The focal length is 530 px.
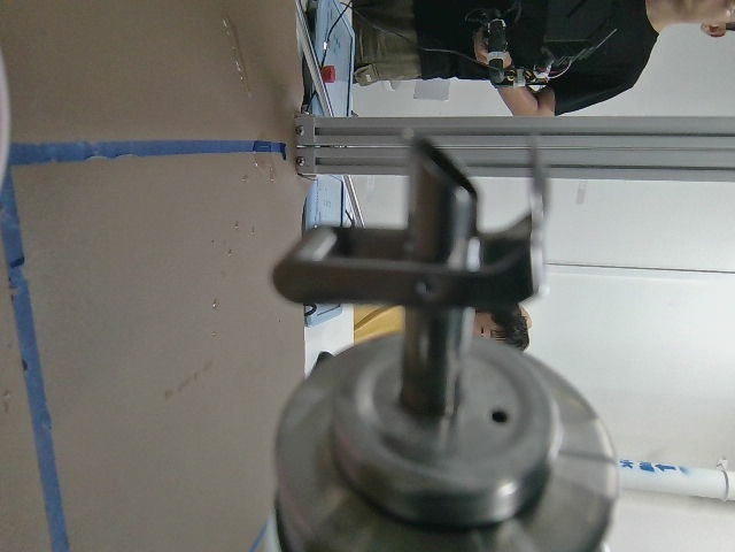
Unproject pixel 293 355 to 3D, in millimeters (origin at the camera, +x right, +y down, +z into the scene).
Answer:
(-90, 97, 632)

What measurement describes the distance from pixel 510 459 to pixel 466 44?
1474 millimetres

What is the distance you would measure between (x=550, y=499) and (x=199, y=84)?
366 millimetres

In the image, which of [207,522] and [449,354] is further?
[207,522]

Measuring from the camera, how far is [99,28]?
291mm

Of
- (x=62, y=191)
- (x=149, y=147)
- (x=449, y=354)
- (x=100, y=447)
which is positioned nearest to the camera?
(x=449, y=354)

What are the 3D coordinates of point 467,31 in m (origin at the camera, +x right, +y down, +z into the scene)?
(0.266, -0.650, 1.423)

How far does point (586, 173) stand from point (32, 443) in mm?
505

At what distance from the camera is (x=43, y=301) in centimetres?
26.2

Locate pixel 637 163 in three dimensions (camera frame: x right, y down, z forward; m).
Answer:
(0.264, -0.108, 0.521)

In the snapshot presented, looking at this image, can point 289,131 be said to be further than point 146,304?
Yes

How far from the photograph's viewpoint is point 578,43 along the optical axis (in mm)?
1109

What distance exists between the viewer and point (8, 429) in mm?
245

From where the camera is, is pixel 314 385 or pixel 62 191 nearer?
pixel 314 385

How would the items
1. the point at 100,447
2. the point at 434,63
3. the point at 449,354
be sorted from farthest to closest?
1. the point at 434,63
2. the point at 100,447
3. the point at 449,354

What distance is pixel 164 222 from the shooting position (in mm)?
361

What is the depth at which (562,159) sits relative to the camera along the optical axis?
20.97 inches

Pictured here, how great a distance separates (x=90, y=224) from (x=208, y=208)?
132 mm

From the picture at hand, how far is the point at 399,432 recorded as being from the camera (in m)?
0.16

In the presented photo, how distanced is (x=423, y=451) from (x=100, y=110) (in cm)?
26.0

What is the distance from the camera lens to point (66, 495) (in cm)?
28.3

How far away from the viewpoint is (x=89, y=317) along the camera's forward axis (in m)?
0.29

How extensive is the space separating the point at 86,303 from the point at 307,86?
0.69 m
